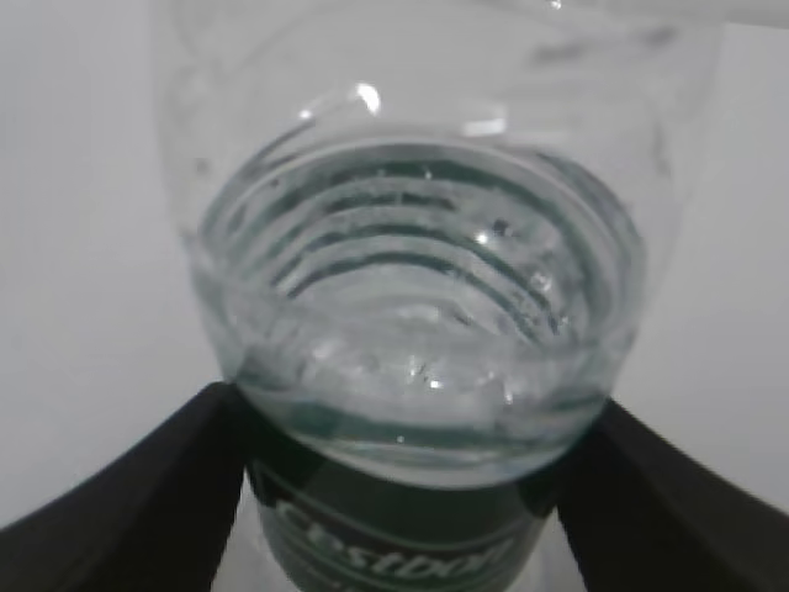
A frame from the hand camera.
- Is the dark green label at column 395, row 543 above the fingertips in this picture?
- No.
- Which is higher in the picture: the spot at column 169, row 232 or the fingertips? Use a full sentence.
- In the picture, the spot at column 169, row 232 appears higher than the fingertips.
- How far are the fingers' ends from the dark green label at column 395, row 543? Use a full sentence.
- The distance from the fingertips to the dark green label at column 395, row 543 is 4.3 centimeters.
